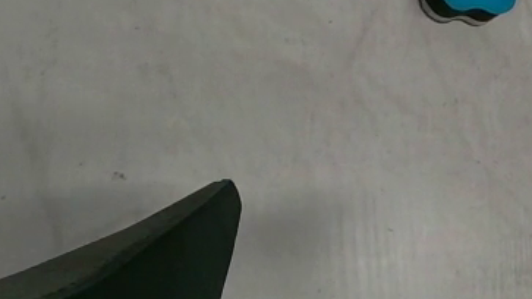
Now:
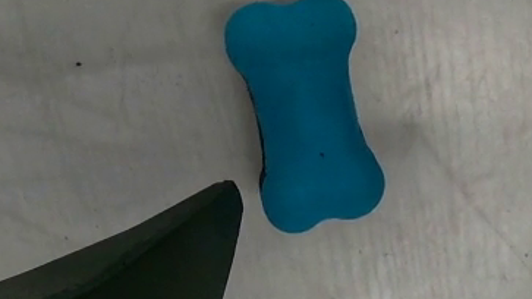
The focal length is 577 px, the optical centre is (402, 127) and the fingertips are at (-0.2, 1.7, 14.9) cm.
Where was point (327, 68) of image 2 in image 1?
out of view
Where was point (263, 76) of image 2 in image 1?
out of view
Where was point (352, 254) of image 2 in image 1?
[473, 69]
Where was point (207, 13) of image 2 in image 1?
out of view
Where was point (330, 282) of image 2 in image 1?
[456, 85]
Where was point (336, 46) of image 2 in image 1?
out of view
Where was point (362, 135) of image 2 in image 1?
out of view
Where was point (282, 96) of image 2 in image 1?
out of view
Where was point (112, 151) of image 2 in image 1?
out of view
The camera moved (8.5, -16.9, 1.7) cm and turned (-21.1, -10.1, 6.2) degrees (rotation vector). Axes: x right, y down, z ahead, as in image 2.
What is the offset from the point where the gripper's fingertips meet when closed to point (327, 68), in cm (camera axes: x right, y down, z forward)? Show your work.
In image 1: out of view, so can't triangulate
Depth by eye ≈ 17.3 cm
Right of the camera = (x - centre x) × depth / focal length = (327 - 402) × 17.3 / 577 = -2.2 cm
Down from the camera = (y - centre y) × depth / focal length = (68 - 127) × 17.3 / 577 = -1.8 cm
Offset = (right, down, depth) - fingertips = (-2.2, -1.8, 17.3) - (-0.2, 1.7, 14.9) = (-2.0, -3.5, 2.4) cm
Is that point where the fingertips would close? no
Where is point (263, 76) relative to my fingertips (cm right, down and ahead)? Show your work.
In image 1: out of view, so can't triangulate
Depth by eye ≈ 17.1 cm
Right of the camera = (x - centre x) × depth / focal length = (263 - 402) × 17.1 / 577 = -4.1 cm
Down from the camera = (y - centre y) × depth / focal length = (76 - 127) × 17.1 / 577 = -1.5 cm
Offset = (right, down, depth) - fingertips = (-4.1, -1.5, 17.1) - (-0.2, 1.7, 14.9) = (-3.9, -3.2, 2.2) cm
Is that point where the fingertips would close? no
